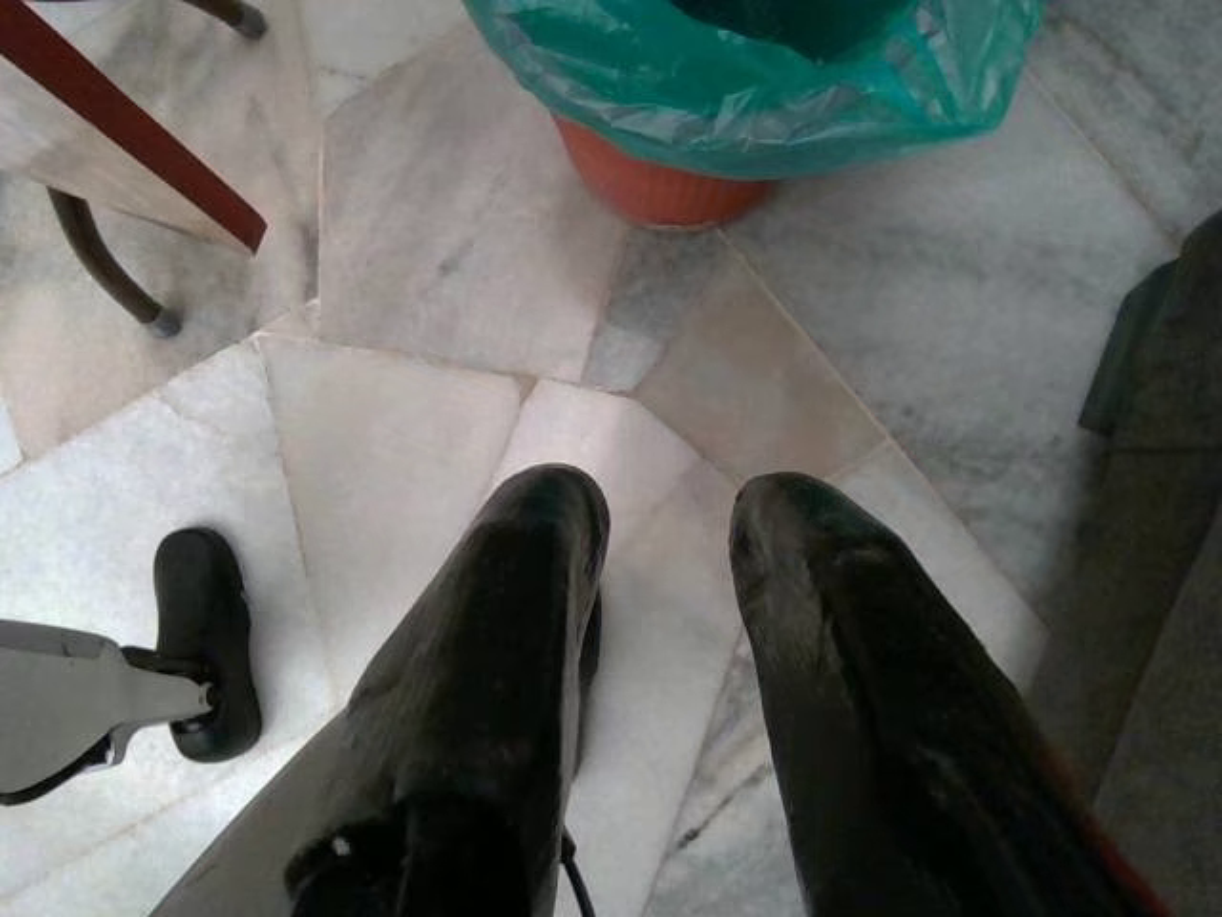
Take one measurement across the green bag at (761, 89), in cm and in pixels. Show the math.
True size ≈ 23.3 cm
Endpoints: (527, 89), (1012, 89)
Size in pixels = 1012 − 527 = 485 px
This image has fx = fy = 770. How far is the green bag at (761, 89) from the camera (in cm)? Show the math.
Distance = focal length × true size ÷ size in pixels = 770 × 23.3 ÷ 485 = 37.0 cm
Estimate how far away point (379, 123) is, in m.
0.645
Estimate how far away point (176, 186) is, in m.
0.324
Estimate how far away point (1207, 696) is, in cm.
34.9
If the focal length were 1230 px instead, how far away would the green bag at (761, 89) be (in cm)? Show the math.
Distance = focal length × true size ÷ size in pixels = 1230 × 23.3 ÷ 485 = 59.1 cm
